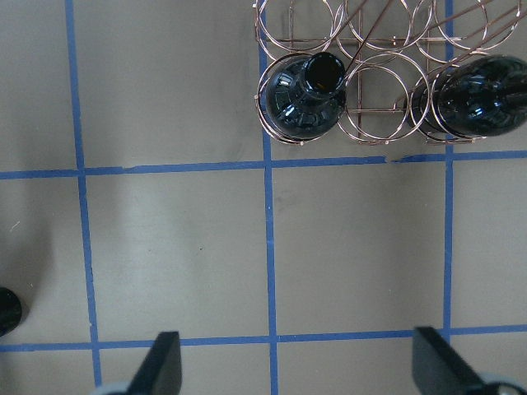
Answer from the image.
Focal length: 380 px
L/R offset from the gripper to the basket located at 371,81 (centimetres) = 12.3 right
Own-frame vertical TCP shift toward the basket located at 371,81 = up
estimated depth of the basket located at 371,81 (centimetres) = 48.6
